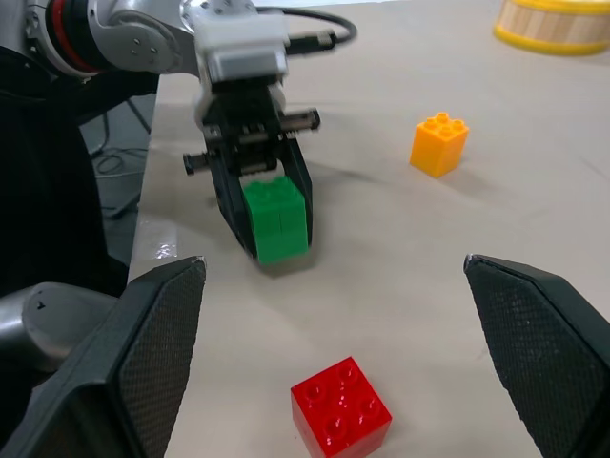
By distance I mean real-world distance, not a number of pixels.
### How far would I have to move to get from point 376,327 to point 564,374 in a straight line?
About 0.148 m

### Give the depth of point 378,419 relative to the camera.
About 0.147 m

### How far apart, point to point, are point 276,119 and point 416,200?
About 0.125 m

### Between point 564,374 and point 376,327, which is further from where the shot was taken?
Point 376,327

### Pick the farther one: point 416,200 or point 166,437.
Point 416,200

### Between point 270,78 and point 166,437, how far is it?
About 0.186 m

